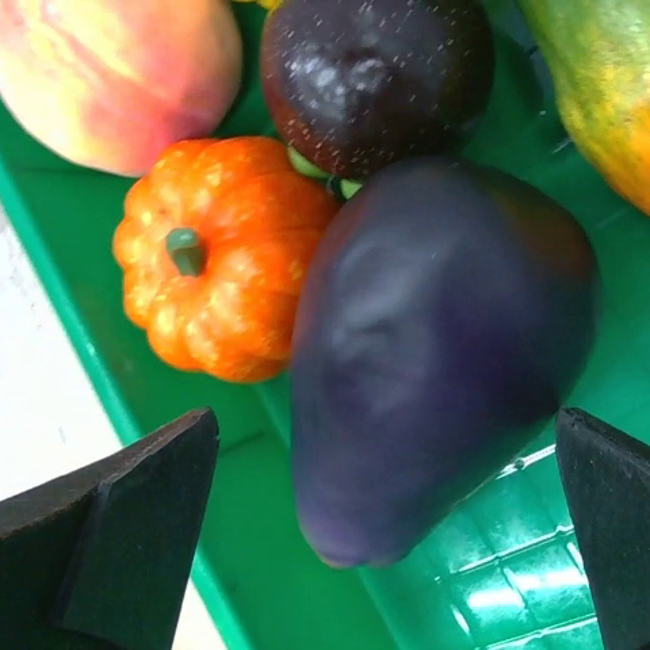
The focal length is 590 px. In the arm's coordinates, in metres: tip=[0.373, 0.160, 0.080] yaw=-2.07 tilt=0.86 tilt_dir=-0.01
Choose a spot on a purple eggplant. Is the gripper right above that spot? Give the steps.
Purple eggplant: at (452, 298)
Spot straight below the gripper: (386, 437)
Error right in the picture ≈ 0.022 m
Error up in the picture ≈ 0.035 m
Picture right, in the arm's axes = (cos(yaw), sin(yaw)) = (cos(-2.07), sin(-2.07)) = (-0.479, -0.878)
Picture up, in the arm's axes = (-sin(yaw), cos(yaw)) = (0.878, -0.479)
Move = error right * picture right + error up * picture up = 0.022 * (-0.479, -0.878) + 0.035 * (0.878, -0.479) = (0.020, -0.036) m
Goal = tip + move = (0.373, 0.160) + (0.020, -0.036) = (0.393, 0.124) m
Distance to move = sqrt(0.020^2 + (-0.036)^2) = 0.041 m
Lined up (within 0.02 m)? 0.041 >= 0.02, so no
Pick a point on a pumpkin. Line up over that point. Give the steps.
Pumpkin: at (225, 220)
Spot straight below the gripper: (386, 437)
Error right in the picture ≈ -0.055 m
Error up in the picture ≈ 0.057 m
Picture right, in the arm's axes = (cos(yaw), sin(yaw)) = (cos(-2.07), sin(-2.07)) = (-0.479, -0.878)
Picture up, in the arm's axes = (-sin(yaw), cos(yaw)) = (0.878, -0.479)
Move = error right * picture right + error up * picture up = -0.055 * (-0.479, -0.878) + 0.057 * (0.878, -0.479) = (0.076, 0.021) m
Goal = tip + move = (0.373, 0.160) + (0.076, 0.021) = (0.449, 0.181) m
Distance to move = sqrt(0.076^2 + 0.021^2) = 0.079 m
Lined up before the move (within 0.02 m)? 0.079 >= 0.02, so no
